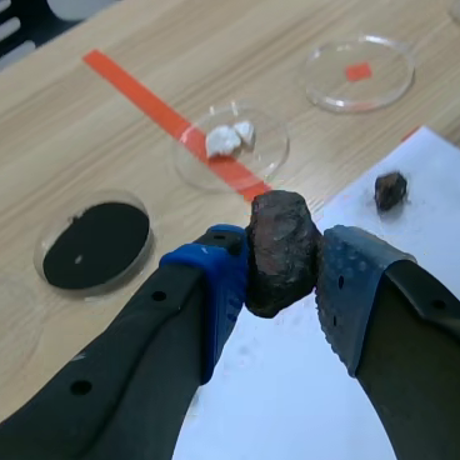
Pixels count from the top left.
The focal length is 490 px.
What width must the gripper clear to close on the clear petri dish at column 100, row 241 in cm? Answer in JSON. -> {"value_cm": 8.7}
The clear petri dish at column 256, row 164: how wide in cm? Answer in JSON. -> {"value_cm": 9.2}
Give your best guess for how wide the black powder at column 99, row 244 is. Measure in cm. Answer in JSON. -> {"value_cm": 7.9}
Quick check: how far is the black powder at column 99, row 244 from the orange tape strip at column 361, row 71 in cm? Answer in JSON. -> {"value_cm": 25.6}
